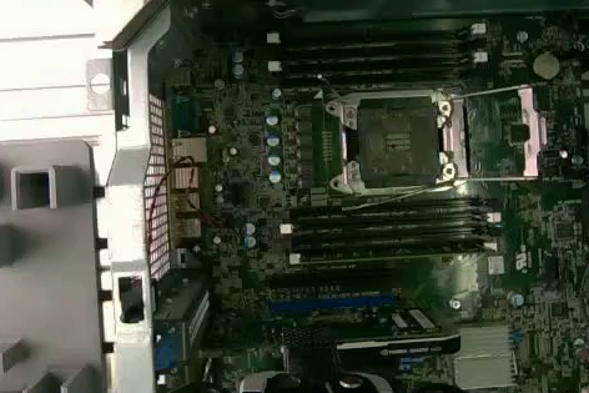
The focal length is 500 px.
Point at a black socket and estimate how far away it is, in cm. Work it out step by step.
Position in the image: (393, 140)
Edge pixels: (395, 99), (400, 185)
Apparent size = sqrt((400 - 395)**2 + (185 - 99)**2) = 86 px
Actual size ~ 6.3 cm
Depth = focal length * actual size / apparent size = 500 * 6.3 / 86 = 36.6 cm
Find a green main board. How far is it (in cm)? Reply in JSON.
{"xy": [258, 225], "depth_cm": 36.1}
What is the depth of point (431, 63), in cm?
36.5
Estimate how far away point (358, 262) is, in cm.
36.1
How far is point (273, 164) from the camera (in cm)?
35.5
